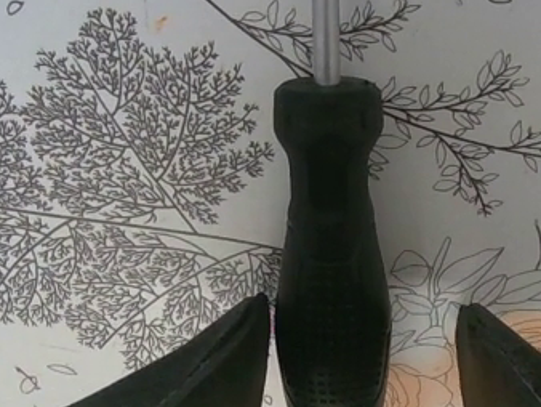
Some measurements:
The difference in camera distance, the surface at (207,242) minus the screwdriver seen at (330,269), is 26 mm.
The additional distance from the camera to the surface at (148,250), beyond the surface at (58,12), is 20 mm.
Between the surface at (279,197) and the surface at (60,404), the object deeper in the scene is the surface at (60,404).
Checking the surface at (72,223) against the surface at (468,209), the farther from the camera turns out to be the surface at (72,223).
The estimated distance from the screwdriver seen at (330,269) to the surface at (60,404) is 100 mm.
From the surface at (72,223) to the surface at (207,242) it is 32 mm.
